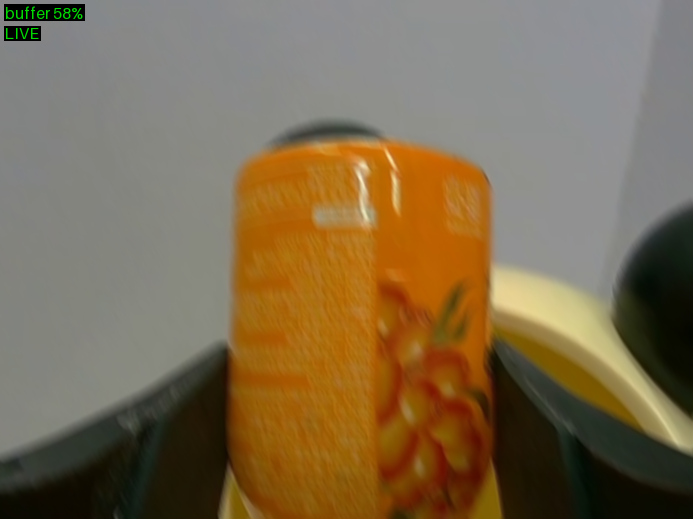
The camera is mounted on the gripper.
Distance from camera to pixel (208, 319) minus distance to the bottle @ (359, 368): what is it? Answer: 35cm
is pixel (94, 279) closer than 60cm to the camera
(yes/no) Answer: yes
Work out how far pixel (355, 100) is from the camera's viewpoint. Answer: 44cm
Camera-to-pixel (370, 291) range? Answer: 12cm
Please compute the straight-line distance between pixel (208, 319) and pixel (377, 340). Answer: 37cm
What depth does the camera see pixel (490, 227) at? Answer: 13cm
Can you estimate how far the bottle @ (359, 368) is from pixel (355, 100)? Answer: 36cm
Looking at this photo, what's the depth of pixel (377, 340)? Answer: 11cm
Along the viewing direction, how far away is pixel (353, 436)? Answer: 11cm
